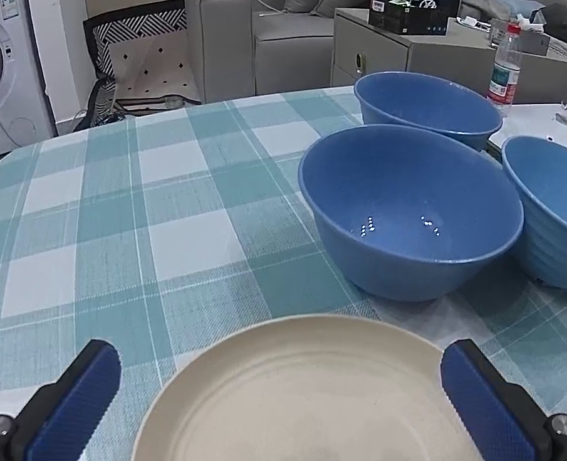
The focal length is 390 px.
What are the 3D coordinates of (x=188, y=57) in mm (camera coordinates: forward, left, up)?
(1883, 512, 932)

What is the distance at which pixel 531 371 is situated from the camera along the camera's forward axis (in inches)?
9.15

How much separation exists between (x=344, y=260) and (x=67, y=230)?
0.274 metres

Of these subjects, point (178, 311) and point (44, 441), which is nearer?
point (44, 441)

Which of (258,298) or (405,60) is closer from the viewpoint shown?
(258,298)

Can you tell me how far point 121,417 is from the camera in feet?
0.694

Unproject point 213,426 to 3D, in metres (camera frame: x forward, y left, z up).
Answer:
(0.202, 0.041, -0.115)

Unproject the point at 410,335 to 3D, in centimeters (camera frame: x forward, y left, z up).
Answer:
(22.2, -7.8, -6.4)

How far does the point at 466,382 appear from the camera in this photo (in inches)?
3.59

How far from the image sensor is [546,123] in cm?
79.3

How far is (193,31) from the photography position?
137.0cm

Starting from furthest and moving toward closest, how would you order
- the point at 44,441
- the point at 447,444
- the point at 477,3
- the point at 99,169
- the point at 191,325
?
the point at 477,3 → the point at 99,169 → the point at 191,325 → the point at 447,444 → the point at 44,441

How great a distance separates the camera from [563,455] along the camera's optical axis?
0.171 ft

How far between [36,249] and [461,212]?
1.303 ft

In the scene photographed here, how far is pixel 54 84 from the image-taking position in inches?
50.80

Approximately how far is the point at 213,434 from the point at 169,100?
5.567 ft

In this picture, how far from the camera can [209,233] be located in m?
0.345

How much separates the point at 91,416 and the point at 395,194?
0.990ft

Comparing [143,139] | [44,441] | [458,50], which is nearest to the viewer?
[44,441]

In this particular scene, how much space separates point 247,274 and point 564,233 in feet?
0.815

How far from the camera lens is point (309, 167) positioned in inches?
10.99

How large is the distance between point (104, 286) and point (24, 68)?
1.410 m

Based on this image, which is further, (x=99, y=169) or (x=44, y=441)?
(x=99, y=169)
